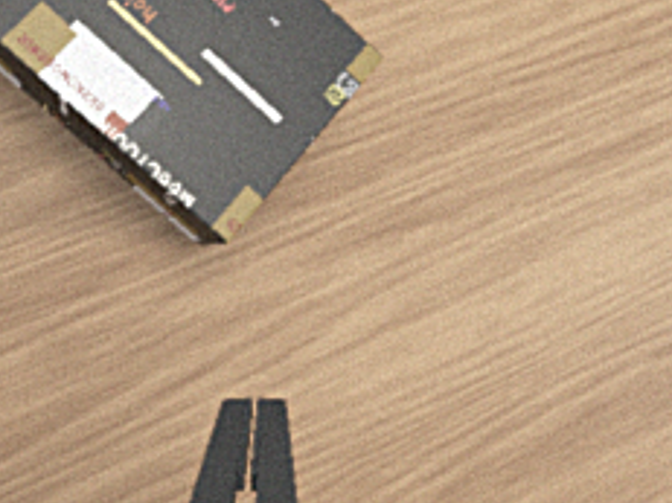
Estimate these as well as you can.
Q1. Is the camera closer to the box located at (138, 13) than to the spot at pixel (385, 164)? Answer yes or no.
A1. yes

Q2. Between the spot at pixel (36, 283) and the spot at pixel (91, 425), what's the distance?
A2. 2.5 inches

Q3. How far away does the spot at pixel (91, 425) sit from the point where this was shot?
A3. 13.0 inches

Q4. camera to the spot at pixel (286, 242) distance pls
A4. 14.1 inches

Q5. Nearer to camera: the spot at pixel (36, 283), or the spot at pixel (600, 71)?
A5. the spot at pixel (36, 283)

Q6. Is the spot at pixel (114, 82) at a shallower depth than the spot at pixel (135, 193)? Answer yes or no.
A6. yes

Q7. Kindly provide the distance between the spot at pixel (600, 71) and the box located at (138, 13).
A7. 10.3 inches

